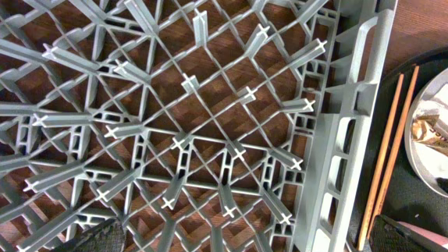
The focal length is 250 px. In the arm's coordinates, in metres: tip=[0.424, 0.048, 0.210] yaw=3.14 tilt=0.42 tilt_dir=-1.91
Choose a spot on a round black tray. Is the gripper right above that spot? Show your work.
Round black tray: at (416, 206)
Spot straight below the gripper: (223, 159)
Offset right in the image ~ 0.274 m
Offset up in the image ~ -0.073 m
Image right, in the arm's axes = (cos(yaw), sin(yaw)) = (cos(3.14), sin(3.14)) = (-1.000, 0.002)
Image up, in the arm's axes = (-sin(yaw), cos(yaw)) = (-0.002, -1.000)
Move = offset right * image right + offset up * image up = 0.274 * (-1.000, 0.002) + (-0.073) * (-0.002, -1.000) = (-0.274, 0.074) m
Target = tip + move = (0.424, 0.048) + (-0.274, 0.074) = (0.150, 0.122) m
Length of the move = sqrt((-0.274)**2 + 0.074**2) = 0.284 m
Lined up (within 0.02 m)? 0.284 >= 0.02, so no
